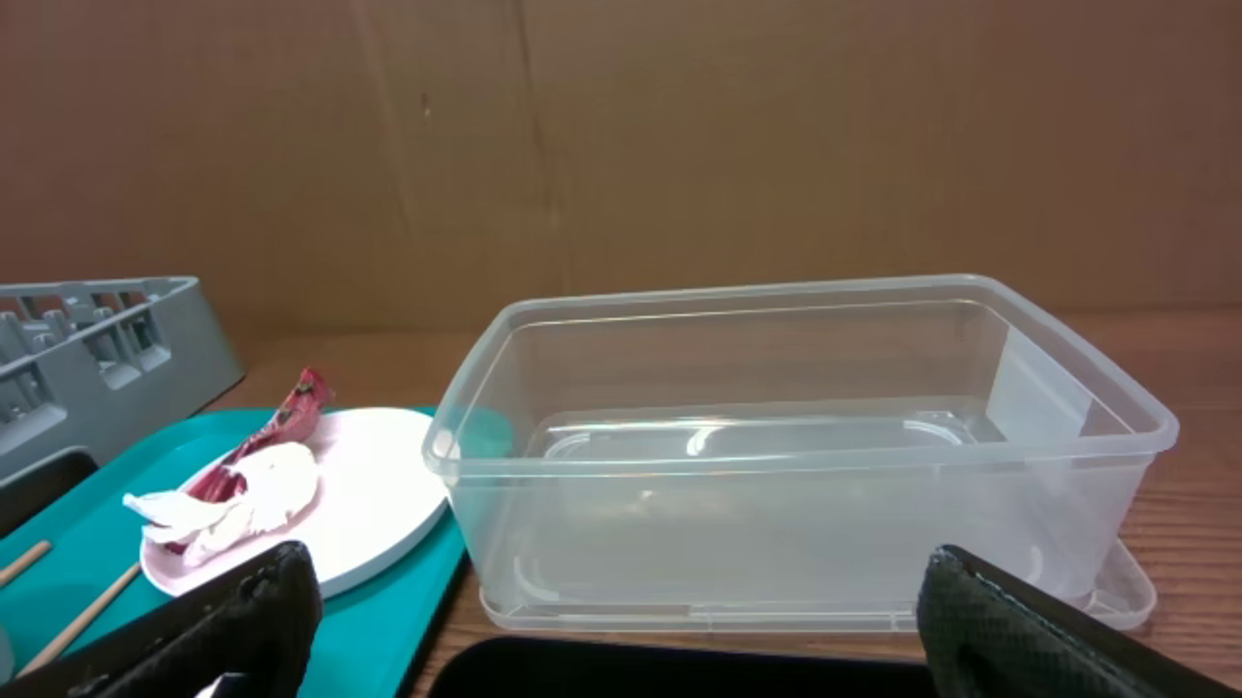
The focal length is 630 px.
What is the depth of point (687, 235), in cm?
59.8
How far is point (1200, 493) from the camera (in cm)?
35.3
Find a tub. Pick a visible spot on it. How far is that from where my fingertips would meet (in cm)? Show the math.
Where the fingertips would meet: pixel (614, 577), depth ≈ 9.5 cm
Tub: pixel (796, 456), depth ≈ 25.2 cm
Forward = object depth - fingertip depth = 25.2 - 9.5 = 15.7 cm
Right of the fingertips ≈ 7.3 cm
Down from the fingertips ≈ 0.9 cm
Straight-line distance = √(forward² + right² + down²) = √(15.7² + 7.3² + 0.9²) = 17.3 cm
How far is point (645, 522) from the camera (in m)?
0.28
